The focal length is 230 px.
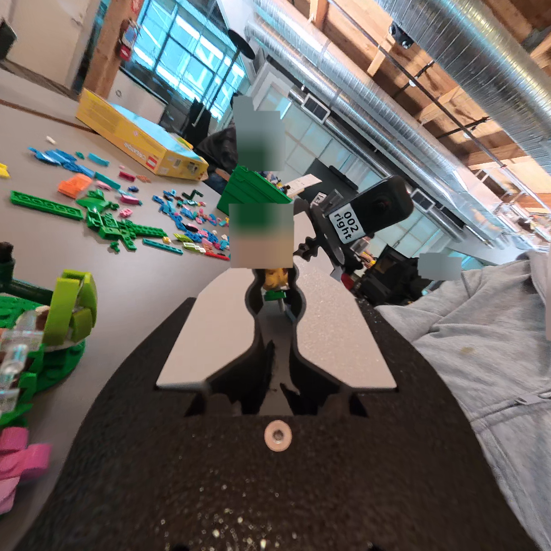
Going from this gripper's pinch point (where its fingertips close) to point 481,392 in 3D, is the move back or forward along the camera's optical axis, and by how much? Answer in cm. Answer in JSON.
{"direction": "forward", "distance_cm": 7.2}

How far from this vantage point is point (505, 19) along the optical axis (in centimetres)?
226.9

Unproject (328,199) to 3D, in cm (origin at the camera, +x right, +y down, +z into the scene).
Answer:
(73.1, -104.8, 319.3)

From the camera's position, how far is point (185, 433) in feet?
0.162

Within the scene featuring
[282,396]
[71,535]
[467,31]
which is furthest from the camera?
[467,31]

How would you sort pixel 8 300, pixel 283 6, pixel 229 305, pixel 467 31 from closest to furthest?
pixel 229 305 < pixel 8 300 < pixel 467 31 < pixel 283 6

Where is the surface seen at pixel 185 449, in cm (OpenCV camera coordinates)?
(-1.8, 3.5, 4.7)

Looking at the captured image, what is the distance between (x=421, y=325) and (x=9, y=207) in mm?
483

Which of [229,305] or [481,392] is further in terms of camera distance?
[481,392]

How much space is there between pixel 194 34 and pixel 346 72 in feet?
10.129

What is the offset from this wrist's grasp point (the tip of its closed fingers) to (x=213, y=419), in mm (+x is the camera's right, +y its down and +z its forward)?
(-15, 42, -92)

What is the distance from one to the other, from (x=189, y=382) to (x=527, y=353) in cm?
32.4

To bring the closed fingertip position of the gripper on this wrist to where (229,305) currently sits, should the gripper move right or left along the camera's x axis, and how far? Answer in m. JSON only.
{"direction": "left", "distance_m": 0.019}

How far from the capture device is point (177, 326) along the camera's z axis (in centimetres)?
8.1

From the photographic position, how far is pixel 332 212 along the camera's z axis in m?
0.269

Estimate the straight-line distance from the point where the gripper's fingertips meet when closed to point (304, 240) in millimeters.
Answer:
55

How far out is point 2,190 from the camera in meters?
0.199

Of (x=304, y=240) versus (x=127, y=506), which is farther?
(x=304, y=240)

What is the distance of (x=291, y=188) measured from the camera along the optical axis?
262.3cm

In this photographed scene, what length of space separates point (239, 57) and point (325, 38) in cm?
211.4

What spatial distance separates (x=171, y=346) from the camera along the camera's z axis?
73 millimetres

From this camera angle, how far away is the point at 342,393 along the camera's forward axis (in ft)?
0.205

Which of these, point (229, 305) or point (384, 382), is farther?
point (229, 305)

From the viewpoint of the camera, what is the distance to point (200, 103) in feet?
5.920

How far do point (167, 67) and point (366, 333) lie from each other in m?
6.433

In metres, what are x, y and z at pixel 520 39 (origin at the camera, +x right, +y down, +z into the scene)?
(2.464, -2.374, 2.322)

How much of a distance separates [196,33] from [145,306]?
653.2cm
